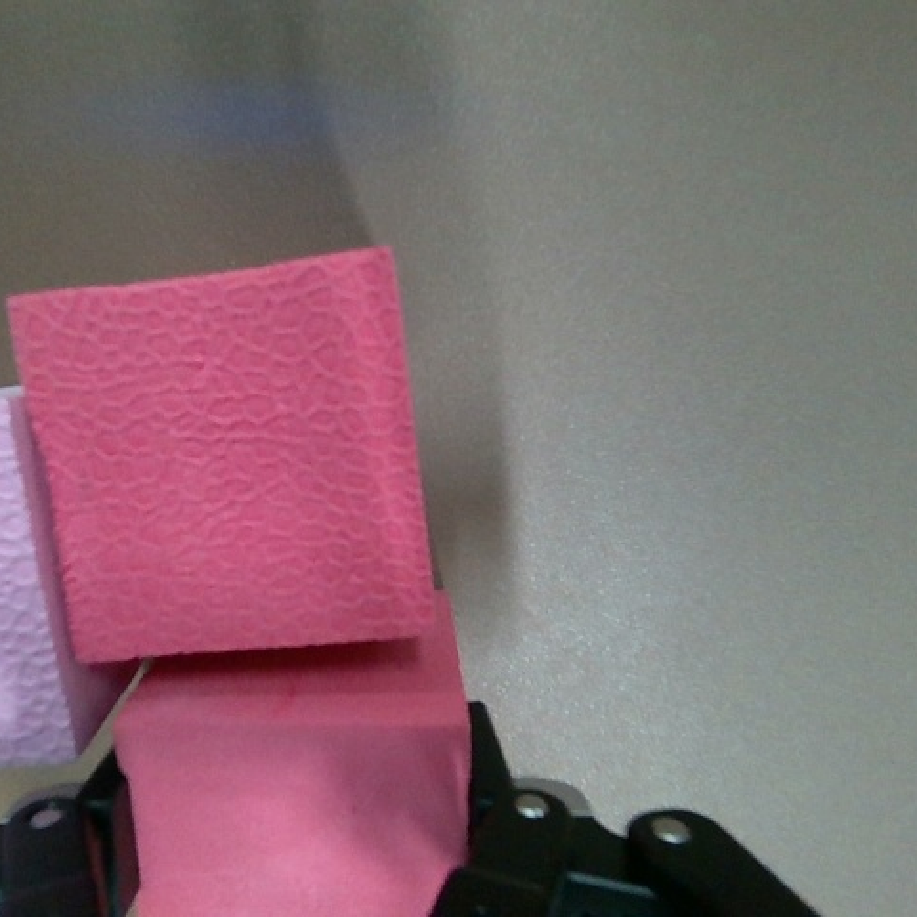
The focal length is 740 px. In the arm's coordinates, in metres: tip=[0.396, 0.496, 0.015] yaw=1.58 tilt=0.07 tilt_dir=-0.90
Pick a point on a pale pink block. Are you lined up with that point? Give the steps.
Pale pink block: at (300, 774)
Where the gripper would land: (312, 730)
Error right in the picture ≈ 0.002 m
Error up in the picture ≈ 0.014 m (as if seen from straight overhead; perspective puts the point's pixel below the landing spot)
Picture right, in the arm's axes = (cos(yaw), sin(yaw)) = (cos(1.58), sin(1.58)) = (-0.009, 1.000)
Picture up, in the arm's axes = (-sin(yaw), cos(yaw)) = (-1.000, -0.009)
Move = error right · picture right + error up · picture up = 0.002 · (-0.009, 1.000) + 0.014 · (-1.000, -0.009) = (-0.014, 0.002) m
Target = tip + move = (0.396, 0.496) + (-0.014, 0.002) = (0.382, 0.498) m
Distance to move = √((-0.014)² + 0.002²) = 0.014 m
Lined up (within 0.02 m)? 0.014 < 0.02, so yes
